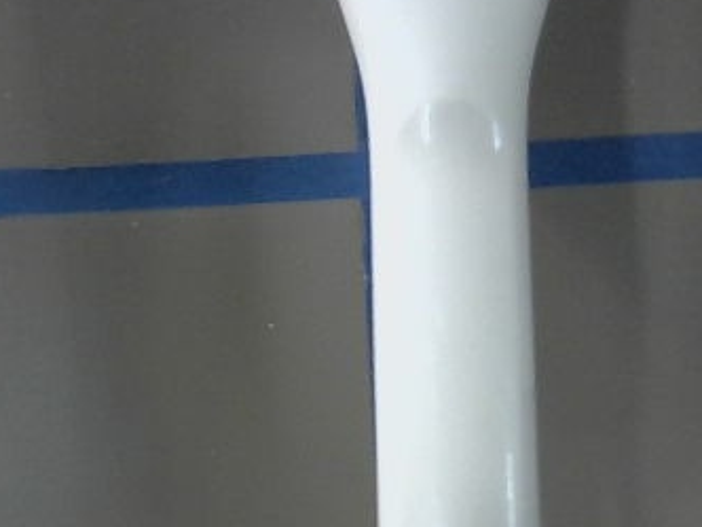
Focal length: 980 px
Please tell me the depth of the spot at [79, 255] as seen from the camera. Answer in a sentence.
It's roughly 217 millimeters from the lens.

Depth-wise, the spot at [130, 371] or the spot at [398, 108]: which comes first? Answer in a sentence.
The spot at [398, 108] is nearer.

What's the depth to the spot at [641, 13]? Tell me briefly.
Roughly 201 millimeters from the viewpoint.

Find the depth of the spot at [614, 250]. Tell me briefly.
Close to 210 millimeters.

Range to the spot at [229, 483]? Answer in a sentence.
I'd estimate 226 millimeters.

